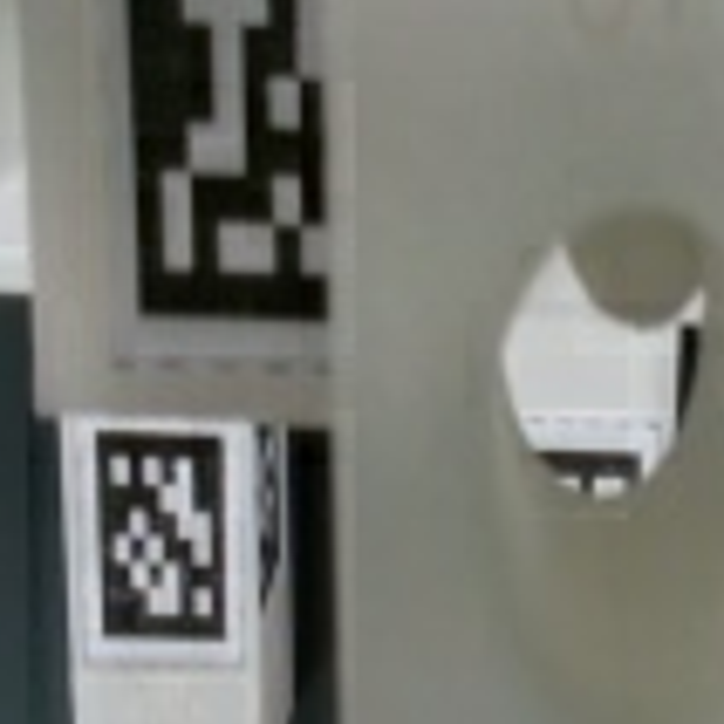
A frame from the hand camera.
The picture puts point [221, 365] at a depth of 103 mm.
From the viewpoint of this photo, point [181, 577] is 181 mm away.
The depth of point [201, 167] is 101 mm.
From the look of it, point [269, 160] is 100 mm from the camera.
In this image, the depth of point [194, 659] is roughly 182 mm.
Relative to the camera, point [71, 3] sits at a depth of 102 mm.
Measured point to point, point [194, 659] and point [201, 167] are 90 mm apart.
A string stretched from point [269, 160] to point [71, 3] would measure 19 mm.
